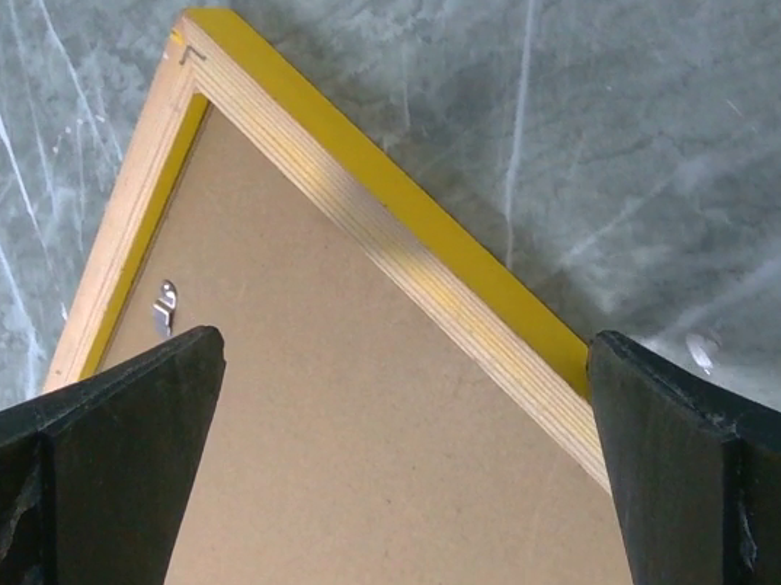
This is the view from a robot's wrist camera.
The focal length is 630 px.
Prompt: The small metal clip @ (165, 306) — how far ahead of the fingertips along the approach axis?
[a] 55 millimetres
[b] 37 millimetres
Response: [a] 55 millimetres

Prompt: Would moving the gripper 10 millimetres in its pointing direction leave it still before the rail @ (412, 243)?
[a] Yes
[b] No
Response: [a] Yes

Prompt: Is the gripper lined up with the rail @ (412, 243) to within 21 millimetres?
[a] Yes
[b] No
Response: [a] Yes

